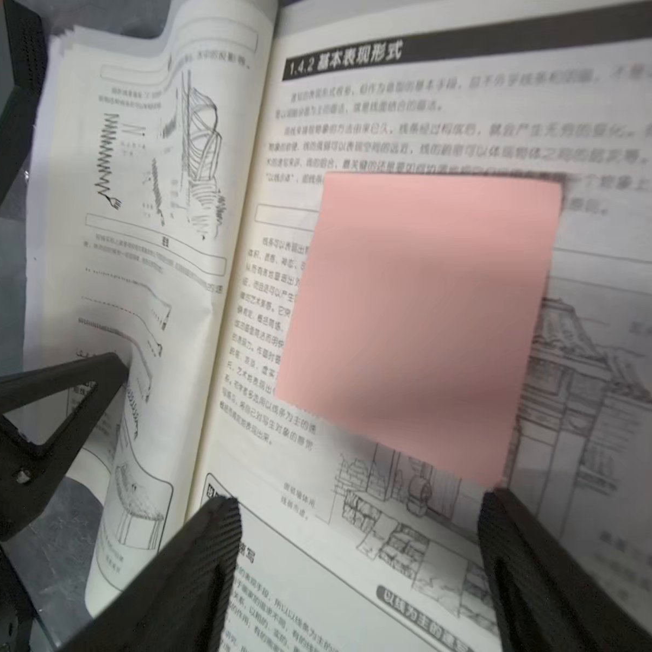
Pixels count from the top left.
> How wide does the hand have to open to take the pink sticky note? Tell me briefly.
It's about 80 millimetres across.
